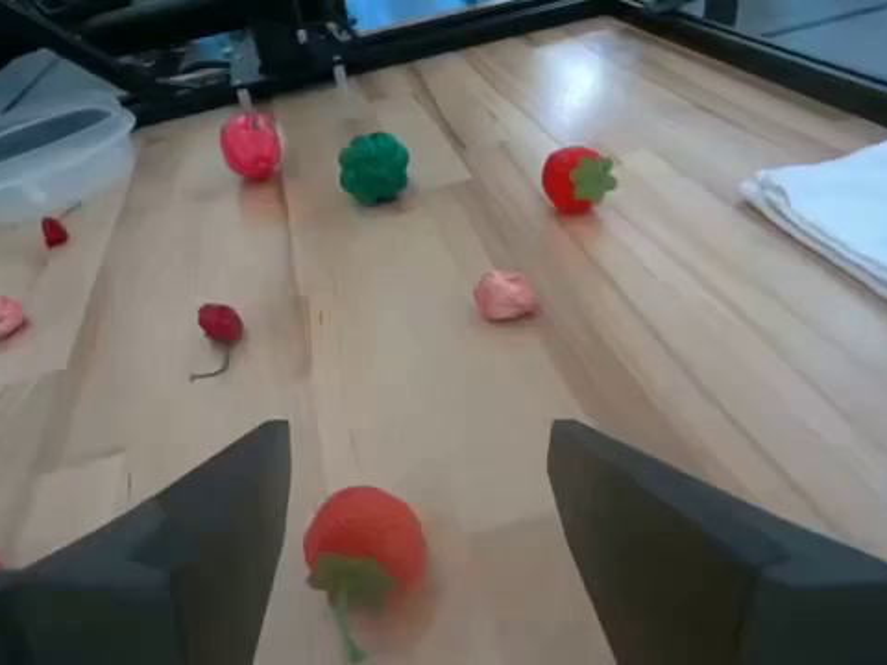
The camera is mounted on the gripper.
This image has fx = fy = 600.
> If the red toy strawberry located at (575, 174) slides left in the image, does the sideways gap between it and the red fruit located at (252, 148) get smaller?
Yes.
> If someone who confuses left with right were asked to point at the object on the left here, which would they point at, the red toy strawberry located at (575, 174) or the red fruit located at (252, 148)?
The red toy strawberry.
